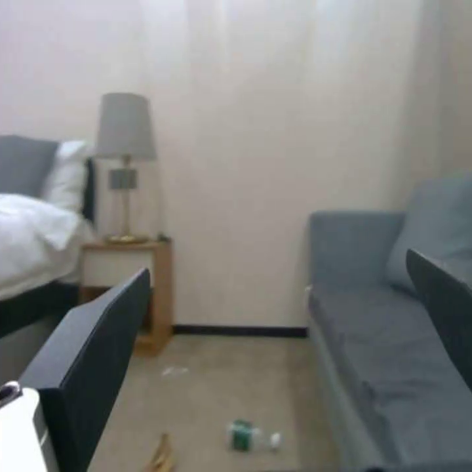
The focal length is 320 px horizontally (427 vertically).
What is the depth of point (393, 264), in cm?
158.9
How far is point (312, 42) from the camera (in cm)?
187.3
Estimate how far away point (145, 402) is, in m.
1.269
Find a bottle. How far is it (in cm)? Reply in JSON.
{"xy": [246, 438], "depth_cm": 100.9}
